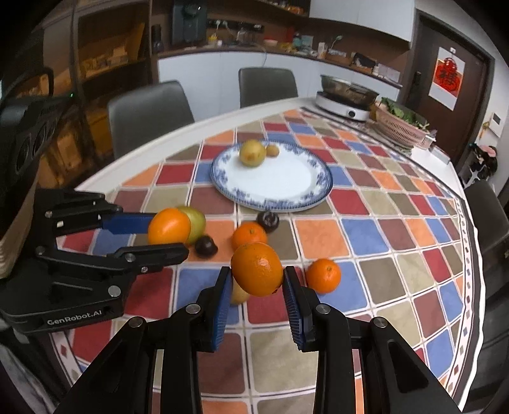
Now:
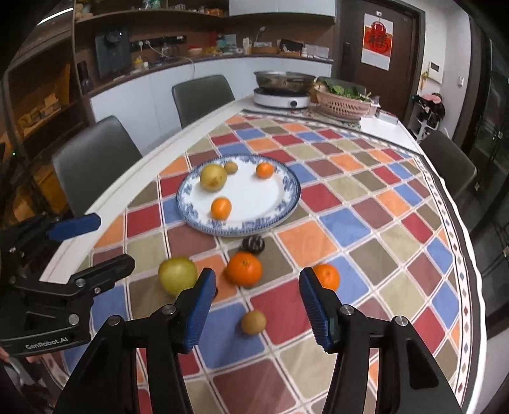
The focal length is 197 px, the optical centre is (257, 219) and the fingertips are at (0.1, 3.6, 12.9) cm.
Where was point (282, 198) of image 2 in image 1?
[311, 190]
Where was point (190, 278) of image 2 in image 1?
[195, 229]
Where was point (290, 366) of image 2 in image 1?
[255, 351]
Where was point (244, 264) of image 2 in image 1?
[250, 232]
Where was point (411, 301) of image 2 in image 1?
[406, 333]
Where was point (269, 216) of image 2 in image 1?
[293, 201]
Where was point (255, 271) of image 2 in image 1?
[259, 243]
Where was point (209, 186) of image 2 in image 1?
[245, 159]
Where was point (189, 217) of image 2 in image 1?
[218, 181]
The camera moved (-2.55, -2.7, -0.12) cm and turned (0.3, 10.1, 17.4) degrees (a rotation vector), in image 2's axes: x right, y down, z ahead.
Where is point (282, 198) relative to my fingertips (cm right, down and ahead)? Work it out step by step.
Same point in image 1: (311, 190)
Lens distortion: too large to triangulate
Estimated depth ≈ 32.3 cm
Right of the camera = (x - centre x) * depth / focal length = (282 - 257) * 32.3 / 197 = 4.1 cm
Down from the camera = (y - centre y) * depth / focal length = (198 - 219) * 32.3 / 197 = -3.4 cm
Offset = (right, down, depth) - fingertips = (4.1, -3.4, 32.3) - (0.1, 3.6, 12.9) = (4.0, -7.0, 19.4) cm
Between the fingers? no
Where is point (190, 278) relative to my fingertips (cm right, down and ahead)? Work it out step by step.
Same point in image 1: (195, 229)
Lens distortion: too large to triangulate
Estimated depth ≈ 20.1 cm
Right of the camera ≈ -7.4 cm
Down from the camera ≈ 6.5 cm
Offset = (right, down, depth) - fingertips = (-7.4, 6.5, 20.1) - (0.1, 3.6, 12.9) = (-7.5, 2.9, 7.2) cm
Between the fingers? no
